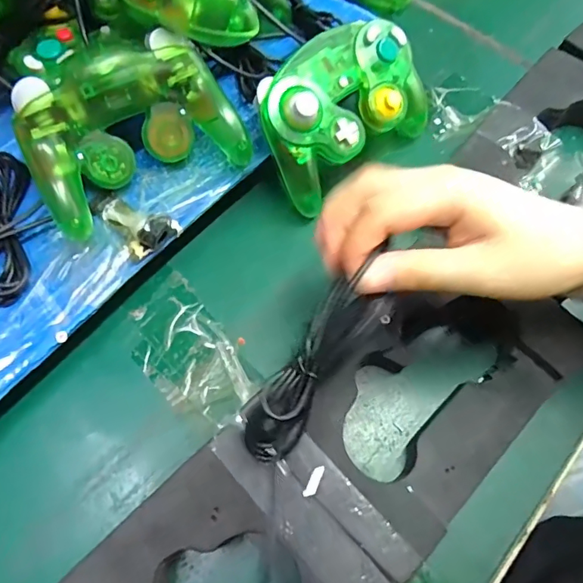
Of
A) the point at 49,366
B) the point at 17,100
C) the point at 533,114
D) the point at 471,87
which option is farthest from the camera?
the point at 471,87

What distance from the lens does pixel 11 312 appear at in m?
0.29

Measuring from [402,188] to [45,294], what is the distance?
229mm

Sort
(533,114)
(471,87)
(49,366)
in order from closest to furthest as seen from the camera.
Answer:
(49,366) → (533,114) → (471,87)

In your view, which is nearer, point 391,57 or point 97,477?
point 97,477

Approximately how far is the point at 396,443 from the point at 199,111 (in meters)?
0.26

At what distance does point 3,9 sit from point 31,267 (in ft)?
0.56

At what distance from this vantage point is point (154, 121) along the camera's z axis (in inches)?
12.40

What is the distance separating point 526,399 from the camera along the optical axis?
0.29 meters

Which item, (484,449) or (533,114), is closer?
(484,449)

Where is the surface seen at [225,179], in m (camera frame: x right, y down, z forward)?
(-0.048, -0.081, 0.337)

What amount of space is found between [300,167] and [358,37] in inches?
4.01

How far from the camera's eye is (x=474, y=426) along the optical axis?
0.28 meters

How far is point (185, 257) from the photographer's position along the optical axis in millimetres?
349

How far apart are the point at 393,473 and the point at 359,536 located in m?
0.05

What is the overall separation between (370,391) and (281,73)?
22.4cm

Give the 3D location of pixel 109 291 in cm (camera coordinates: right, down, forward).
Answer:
(-11.6, 0.0, 29.9)

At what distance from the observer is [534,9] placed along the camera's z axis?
0.51 meters

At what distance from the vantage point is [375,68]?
338 mm

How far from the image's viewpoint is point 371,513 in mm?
253

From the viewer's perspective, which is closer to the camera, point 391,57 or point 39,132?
point 39,132

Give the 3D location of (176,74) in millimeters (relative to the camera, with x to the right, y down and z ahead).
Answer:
(-74, -139, 300)

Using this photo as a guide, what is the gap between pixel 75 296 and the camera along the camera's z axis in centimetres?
29.6
